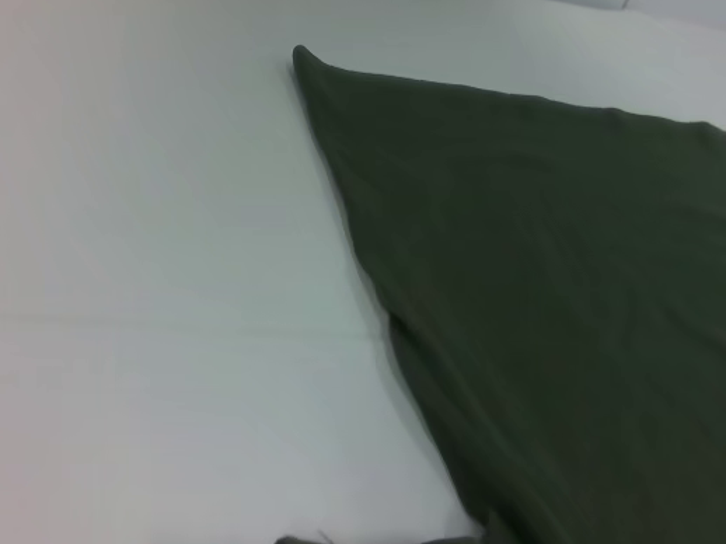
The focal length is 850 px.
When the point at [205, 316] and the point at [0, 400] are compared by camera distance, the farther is the point at [205, 316].
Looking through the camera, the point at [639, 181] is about 23.9 inches away.
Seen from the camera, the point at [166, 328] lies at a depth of 14.2 inches.
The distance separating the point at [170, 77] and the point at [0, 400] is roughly 11.7 inches.
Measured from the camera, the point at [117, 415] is 12.5 inches away.
